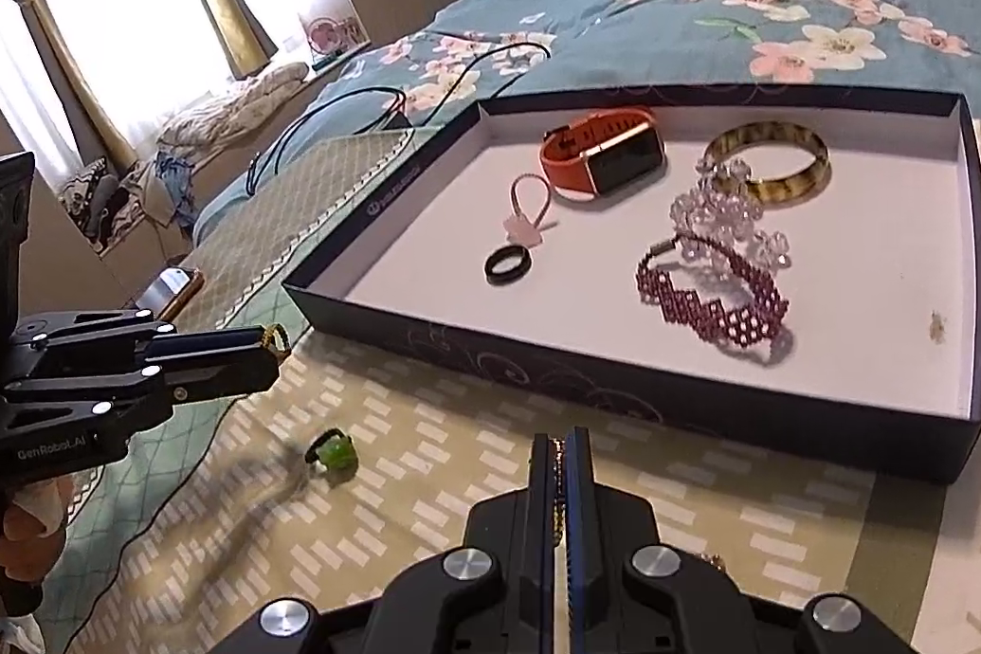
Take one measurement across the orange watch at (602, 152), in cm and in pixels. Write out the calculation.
Actual span ≈ 6.2 cm
Edge pixels: (544, 172), (658, 134)
Span in the image = √((658 − 544)² + (172 − 134)²) = 120 px
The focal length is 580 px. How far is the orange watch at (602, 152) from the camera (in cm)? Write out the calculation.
Distance = focal length × actual span / span in the image = 580 × 6.2 / 120 = 30.0 cm
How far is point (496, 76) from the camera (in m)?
0.841
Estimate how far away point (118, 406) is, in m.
0.153
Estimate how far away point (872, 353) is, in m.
0.175
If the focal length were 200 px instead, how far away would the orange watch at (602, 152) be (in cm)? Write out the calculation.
Distance = focal length × actual span / span in the image = 200 × 6.2 / 120 = 10.3 cm
